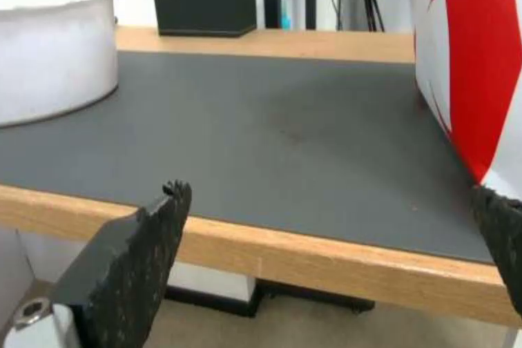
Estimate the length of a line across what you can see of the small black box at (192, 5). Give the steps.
Actual size ≈ 22.6 cm
Edge pixels: (156, 6), (256, 4)
Apparent size = √((256 - 156)² + (6 - 4)²) = 100 px
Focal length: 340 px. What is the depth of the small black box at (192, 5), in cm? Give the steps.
Depth = focal length × actual size / apparent size = 340 × 22.6 / 100 = 76.8 cm
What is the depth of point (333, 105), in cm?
40.5
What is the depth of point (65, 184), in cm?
28.9
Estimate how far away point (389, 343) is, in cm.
112.9
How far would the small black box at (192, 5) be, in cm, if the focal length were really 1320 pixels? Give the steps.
Depth = focal length × actual size / apparent size = 1320 × 22.6 / 100 = 298.3 cm
